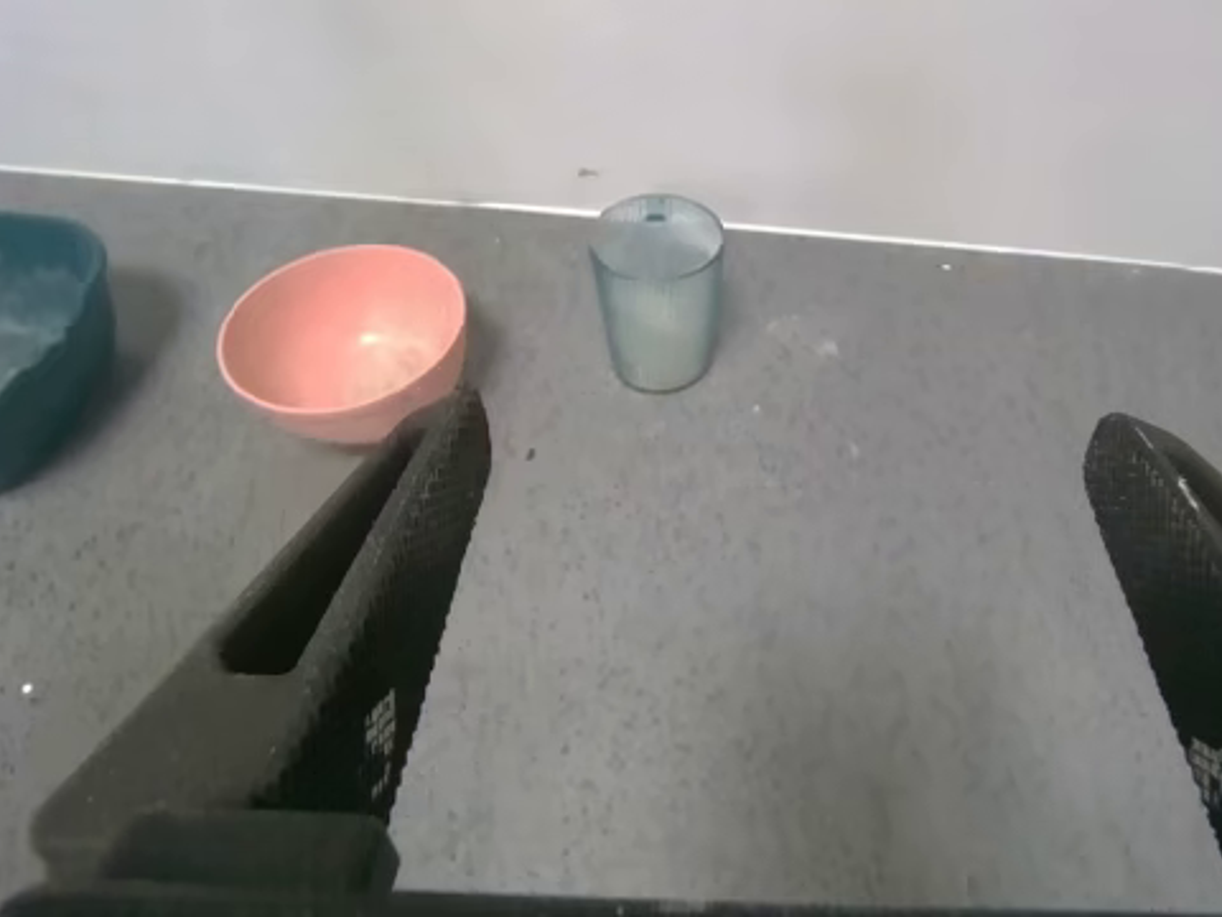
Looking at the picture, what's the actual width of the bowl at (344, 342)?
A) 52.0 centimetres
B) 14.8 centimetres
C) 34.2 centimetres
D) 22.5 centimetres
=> B) 14.8 centimetres
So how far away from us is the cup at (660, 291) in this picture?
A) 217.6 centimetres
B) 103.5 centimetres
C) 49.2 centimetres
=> C) 49.2 centimetres
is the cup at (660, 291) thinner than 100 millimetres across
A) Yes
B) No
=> A) Yes
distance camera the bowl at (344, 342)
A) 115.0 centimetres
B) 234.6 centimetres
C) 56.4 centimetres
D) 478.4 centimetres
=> C) 56.4 centimetres
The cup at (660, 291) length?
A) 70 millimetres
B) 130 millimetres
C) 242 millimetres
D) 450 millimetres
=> B) 130 millimetres
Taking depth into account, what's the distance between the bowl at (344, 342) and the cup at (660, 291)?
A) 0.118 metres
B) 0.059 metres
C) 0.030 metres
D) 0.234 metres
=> D) 0.234 metres
